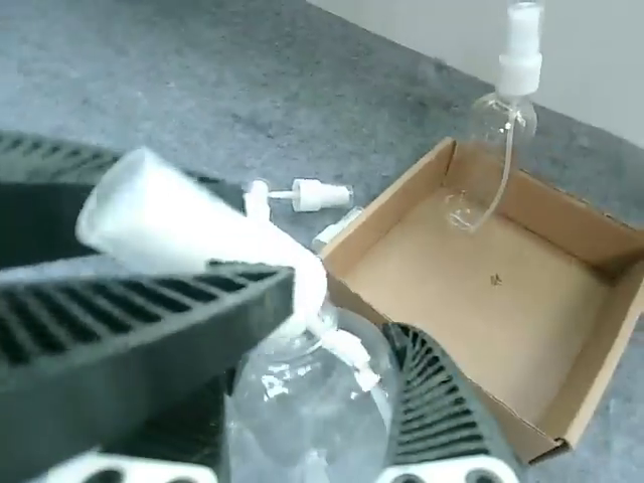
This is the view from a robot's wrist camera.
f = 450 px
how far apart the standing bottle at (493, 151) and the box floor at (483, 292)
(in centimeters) 8.8 cm.
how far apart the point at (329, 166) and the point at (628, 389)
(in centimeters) 24.2 cm.
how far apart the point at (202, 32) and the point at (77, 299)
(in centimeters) 46.8 cm.
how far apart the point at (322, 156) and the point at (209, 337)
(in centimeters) 30.6 cm.
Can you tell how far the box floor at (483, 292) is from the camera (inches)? 11.4 in.
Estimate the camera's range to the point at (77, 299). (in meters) 0.061 m.
